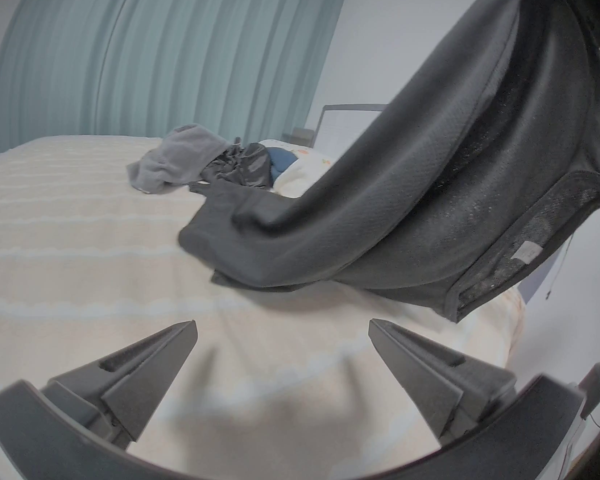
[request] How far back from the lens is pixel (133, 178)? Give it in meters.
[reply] 0.26 meters
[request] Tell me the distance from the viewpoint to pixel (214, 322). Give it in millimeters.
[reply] 133 millimeters
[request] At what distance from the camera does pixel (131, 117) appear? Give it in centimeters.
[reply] 86 centimeters
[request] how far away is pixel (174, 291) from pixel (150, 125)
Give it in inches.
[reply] 61 inches
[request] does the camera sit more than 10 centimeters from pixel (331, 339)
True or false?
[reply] true
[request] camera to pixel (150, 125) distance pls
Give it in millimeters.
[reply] 968 millimeters
